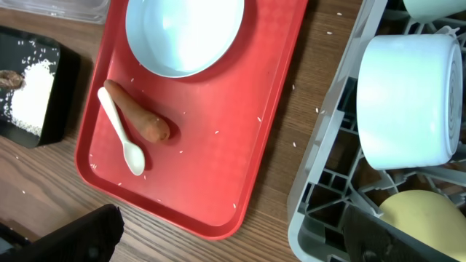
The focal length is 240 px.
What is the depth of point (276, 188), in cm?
31.0
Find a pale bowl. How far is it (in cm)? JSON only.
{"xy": [404, 102], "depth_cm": 15.8}
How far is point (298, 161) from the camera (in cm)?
30.3
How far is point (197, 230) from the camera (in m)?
0.327
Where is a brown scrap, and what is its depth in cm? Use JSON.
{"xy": [10, 78], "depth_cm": 42.7}
